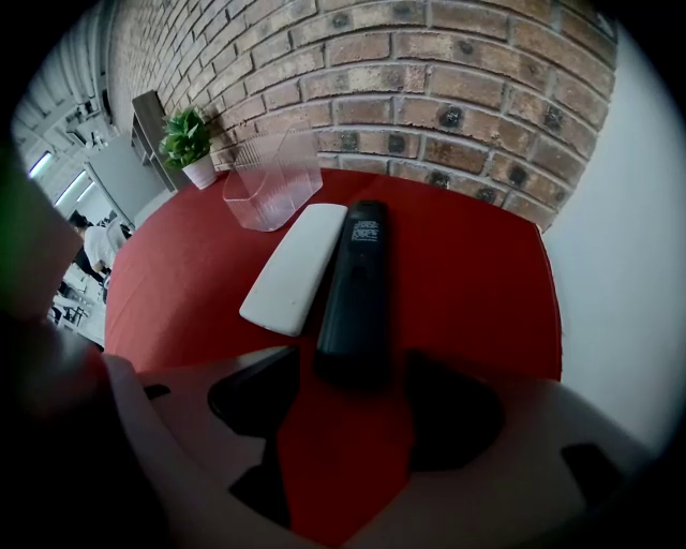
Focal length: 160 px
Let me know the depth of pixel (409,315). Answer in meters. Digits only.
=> 0.128
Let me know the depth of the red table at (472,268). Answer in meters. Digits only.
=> 0.147
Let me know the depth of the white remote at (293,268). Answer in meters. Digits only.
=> 0.150
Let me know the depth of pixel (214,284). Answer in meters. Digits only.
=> 0.166
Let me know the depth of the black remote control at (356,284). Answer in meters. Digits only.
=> 0.129
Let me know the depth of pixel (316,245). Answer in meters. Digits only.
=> 0.165
